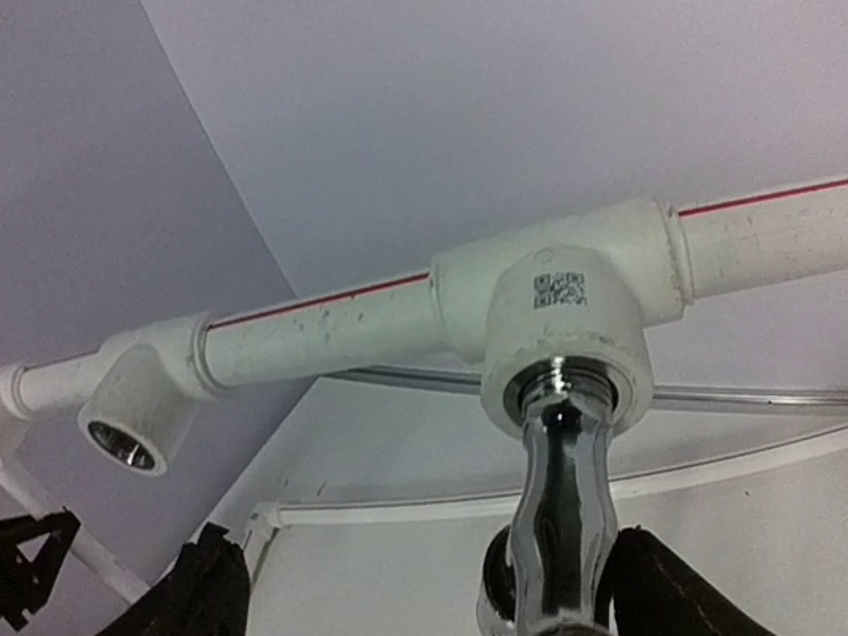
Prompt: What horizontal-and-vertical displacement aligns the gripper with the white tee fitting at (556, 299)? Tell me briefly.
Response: Adjust 26 millimetres to the right and 34 millimetres up.

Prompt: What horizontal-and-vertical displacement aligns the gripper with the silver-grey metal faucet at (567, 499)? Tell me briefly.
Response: Adjust 22 millimetres to the right and 18 millimetres up.

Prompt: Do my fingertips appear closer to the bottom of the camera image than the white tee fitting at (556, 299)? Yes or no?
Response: Yes.

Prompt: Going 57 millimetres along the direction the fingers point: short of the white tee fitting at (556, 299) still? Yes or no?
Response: No

